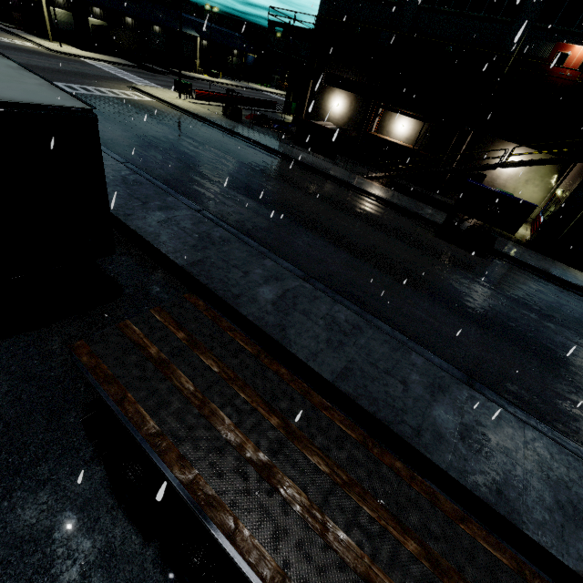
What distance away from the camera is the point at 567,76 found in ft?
63.0

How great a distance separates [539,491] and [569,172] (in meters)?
24.7

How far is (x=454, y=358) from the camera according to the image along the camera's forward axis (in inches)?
317

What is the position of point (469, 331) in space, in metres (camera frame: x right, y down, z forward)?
(5.68, 1.26, 9.29)

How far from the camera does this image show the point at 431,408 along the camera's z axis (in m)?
6.18

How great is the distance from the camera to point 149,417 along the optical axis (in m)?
3.57

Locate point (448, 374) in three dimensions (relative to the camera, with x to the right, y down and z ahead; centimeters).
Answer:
(383, 203, 711)

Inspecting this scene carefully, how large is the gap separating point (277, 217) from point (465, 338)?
27.7 feet

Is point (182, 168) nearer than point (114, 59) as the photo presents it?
Yes

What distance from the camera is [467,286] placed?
38.6 feet

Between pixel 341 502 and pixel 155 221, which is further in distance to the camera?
pixel 155 221

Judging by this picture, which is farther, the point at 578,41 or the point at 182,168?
the point at 578,41

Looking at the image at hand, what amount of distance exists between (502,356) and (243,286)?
7.87 meters

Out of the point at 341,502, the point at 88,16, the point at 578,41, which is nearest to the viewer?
the point at 341,502

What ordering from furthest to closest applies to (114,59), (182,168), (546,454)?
(114,59) > (182,168) > (546,454)

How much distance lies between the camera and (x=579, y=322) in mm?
11602

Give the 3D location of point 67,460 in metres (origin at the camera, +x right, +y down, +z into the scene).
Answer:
(-3.36, 2.54, 4.38)

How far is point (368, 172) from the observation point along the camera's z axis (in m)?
21.4

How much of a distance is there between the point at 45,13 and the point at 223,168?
149ft

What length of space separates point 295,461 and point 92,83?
1379 inches

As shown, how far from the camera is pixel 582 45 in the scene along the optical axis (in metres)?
18.4

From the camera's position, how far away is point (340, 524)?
3.19 metres

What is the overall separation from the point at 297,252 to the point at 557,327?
10.1 m
